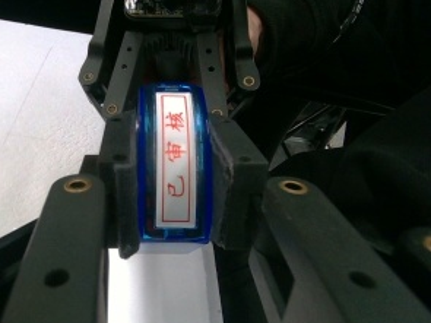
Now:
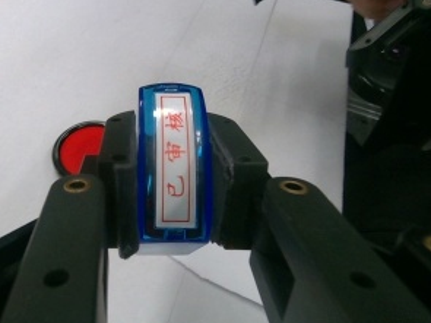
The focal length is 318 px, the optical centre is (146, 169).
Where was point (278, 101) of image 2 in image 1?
hidden
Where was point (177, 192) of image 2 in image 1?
moved
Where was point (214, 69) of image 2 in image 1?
[62, 131]
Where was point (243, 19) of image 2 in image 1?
hidden
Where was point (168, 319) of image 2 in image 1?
out of view
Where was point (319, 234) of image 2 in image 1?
on the gripper
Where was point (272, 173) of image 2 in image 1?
hidden
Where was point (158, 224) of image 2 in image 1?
moved
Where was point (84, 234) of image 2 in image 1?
on the gripper
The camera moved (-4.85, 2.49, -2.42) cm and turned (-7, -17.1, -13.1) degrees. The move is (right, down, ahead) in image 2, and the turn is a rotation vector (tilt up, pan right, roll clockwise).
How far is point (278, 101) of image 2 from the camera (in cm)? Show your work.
In image 1: hidden, so can't triangulate
Estimated depth ~ 33.8 cm
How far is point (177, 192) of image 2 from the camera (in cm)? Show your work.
In image 1: it moved, so can't triangulate
Estimated depth ~ 9.8 cm
